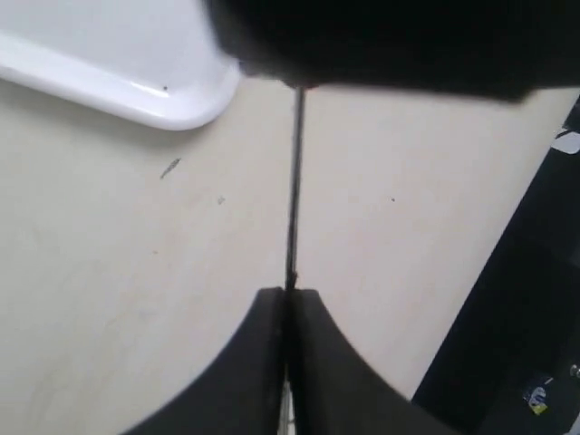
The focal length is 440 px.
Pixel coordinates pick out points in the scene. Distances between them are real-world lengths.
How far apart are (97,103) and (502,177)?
242 mm

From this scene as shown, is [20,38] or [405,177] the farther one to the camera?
[405,177]

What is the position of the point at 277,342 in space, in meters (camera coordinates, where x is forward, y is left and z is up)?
(0.086, 0.002, -0.028)

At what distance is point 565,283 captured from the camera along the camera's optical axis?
1.103 ft

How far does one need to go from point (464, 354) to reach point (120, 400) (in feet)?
0.91

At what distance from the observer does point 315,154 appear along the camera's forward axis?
0.817 ft

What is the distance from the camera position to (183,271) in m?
0.24

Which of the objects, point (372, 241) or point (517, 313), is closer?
point (372, 241)

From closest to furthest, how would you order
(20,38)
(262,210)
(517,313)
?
(20,38)
(262,210)
(517,313)

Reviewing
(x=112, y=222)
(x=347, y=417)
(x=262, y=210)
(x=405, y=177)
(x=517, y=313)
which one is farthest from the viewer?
(x=517, y=313)

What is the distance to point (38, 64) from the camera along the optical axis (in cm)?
19.7

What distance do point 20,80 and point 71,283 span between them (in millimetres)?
100

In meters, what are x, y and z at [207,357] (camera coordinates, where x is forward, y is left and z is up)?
(0.260, 0.046, -0.093)

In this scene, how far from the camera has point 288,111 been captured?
0.783 ft

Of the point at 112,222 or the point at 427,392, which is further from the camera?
the point at 427,392

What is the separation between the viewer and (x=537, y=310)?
35.5cm

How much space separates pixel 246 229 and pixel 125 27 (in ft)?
0.38

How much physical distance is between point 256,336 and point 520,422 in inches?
18.05

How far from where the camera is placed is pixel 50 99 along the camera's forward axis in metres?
0.21

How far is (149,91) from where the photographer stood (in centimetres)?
21.2

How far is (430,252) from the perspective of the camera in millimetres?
287

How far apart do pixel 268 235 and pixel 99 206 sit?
9.0cm

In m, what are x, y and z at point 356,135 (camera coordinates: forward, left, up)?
(0.253, -0.039, 0.035)
